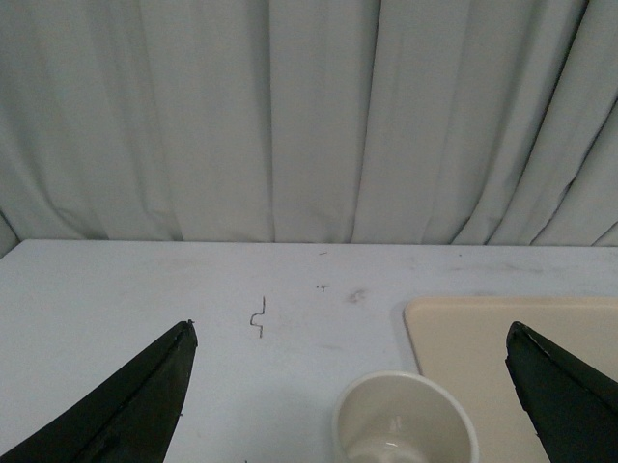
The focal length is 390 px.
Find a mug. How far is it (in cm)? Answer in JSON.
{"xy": [393, 417], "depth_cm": 31.3}
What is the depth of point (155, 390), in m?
0.079
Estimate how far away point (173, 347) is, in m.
0.086
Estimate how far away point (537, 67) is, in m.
0.436
